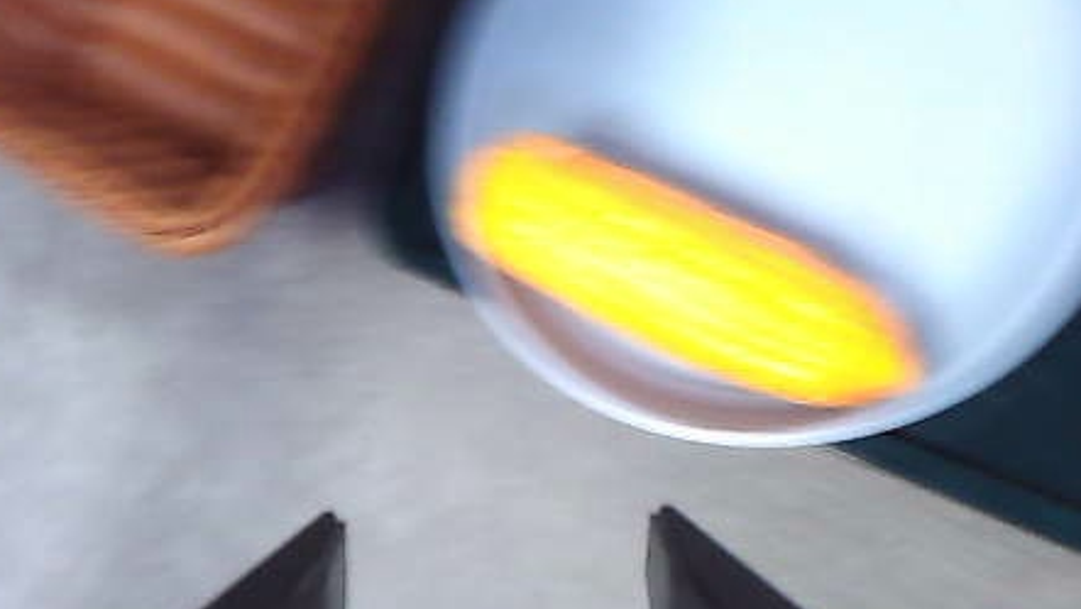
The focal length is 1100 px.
Should the camera swing right or left to bring the corn toward the centre of the view?

Right

Would shoving the corn leftward bring it closer to the middle of the picture?

Yes

